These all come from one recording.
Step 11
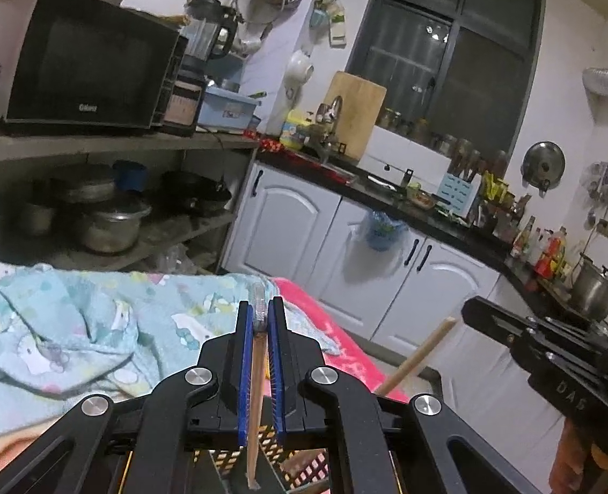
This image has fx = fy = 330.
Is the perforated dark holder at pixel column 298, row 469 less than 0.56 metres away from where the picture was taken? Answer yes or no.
yes
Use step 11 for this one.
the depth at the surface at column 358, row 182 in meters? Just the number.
1.56
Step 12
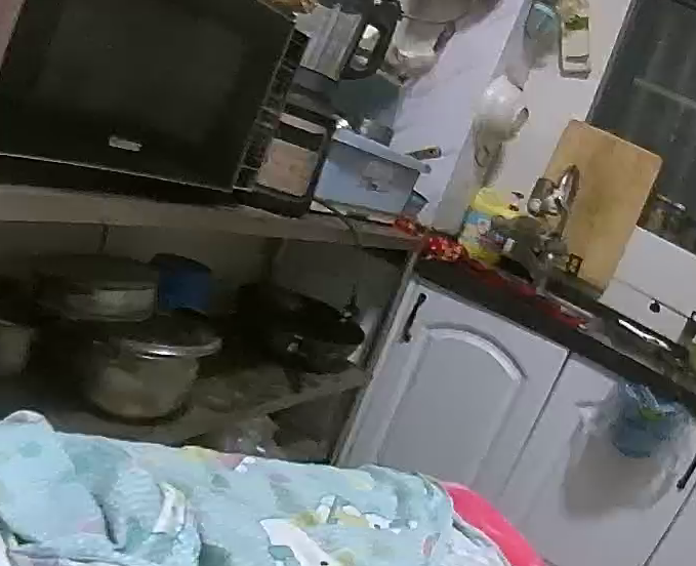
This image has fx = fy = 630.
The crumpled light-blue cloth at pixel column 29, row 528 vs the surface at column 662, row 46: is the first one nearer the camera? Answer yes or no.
yes
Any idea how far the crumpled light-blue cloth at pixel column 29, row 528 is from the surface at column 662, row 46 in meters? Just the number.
2.28
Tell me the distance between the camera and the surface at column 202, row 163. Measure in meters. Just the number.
0.79
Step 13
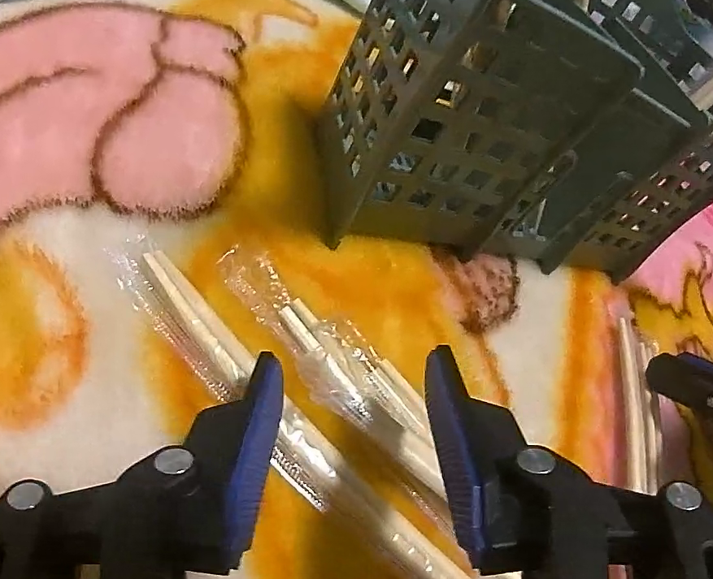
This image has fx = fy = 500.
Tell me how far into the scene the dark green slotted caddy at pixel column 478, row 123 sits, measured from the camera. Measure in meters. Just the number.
0.14
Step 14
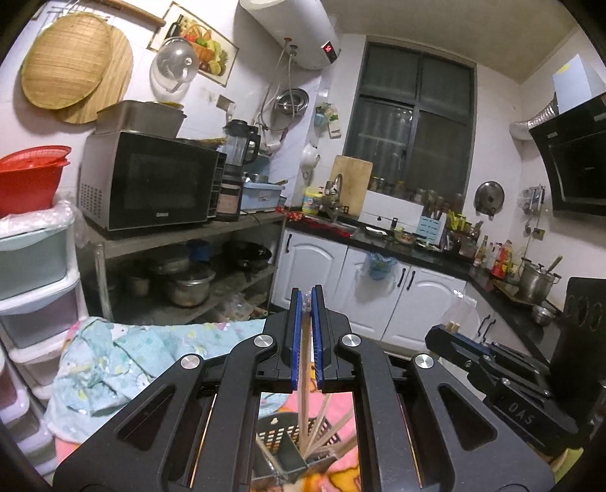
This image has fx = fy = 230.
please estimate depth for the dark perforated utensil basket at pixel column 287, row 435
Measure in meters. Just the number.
0.25
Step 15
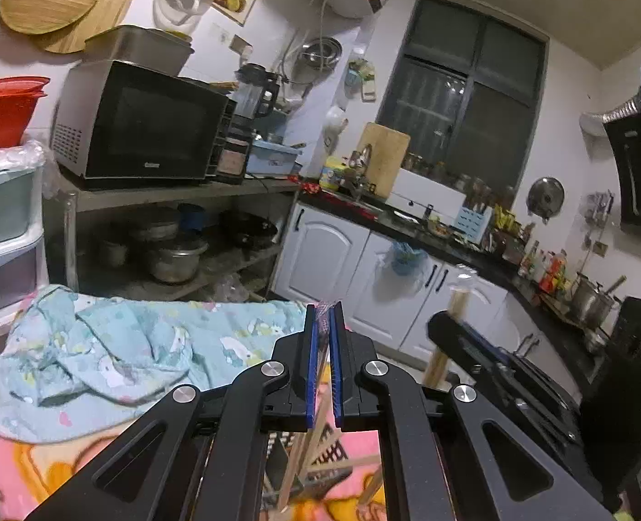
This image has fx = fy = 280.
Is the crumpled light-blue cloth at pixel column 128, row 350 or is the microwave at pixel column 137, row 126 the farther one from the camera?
microwave
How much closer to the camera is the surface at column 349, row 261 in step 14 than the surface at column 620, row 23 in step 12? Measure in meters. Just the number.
0.42
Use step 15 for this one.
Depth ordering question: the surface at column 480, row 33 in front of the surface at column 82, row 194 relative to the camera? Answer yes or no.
no
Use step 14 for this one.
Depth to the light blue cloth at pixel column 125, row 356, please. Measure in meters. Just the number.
0.34
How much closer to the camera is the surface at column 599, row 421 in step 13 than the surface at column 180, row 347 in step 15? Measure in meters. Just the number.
0.23
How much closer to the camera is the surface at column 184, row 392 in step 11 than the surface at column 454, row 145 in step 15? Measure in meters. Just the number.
1.66
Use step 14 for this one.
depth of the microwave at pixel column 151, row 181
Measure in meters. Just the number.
0.53
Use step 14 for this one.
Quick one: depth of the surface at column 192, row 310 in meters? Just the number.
0.85
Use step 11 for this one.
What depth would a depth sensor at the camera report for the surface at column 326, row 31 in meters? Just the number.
1.68
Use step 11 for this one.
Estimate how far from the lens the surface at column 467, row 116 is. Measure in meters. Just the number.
1.73
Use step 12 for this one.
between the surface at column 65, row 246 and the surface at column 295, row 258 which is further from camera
surface at column 295, row 258
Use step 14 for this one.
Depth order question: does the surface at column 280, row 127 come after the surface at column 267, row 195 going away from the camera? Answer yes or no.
yes
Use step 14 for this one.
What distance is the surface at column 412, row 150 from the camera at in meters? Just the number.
1.78
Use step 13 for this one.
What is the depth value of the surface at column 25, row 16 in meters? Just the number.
0.17
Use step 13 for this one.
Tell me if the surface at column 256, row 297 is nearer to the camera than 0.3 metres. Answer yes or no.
yes
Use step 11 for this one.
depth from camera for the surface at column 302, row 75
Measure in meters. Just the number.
1.61
